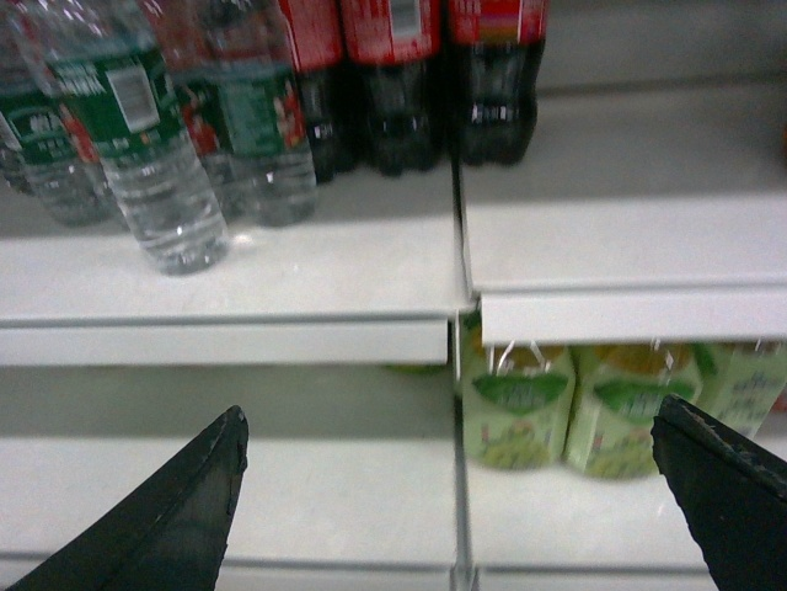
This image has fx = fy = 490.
The estimated width of the green wrap label at column 121, row 97 is 0.058 meters.
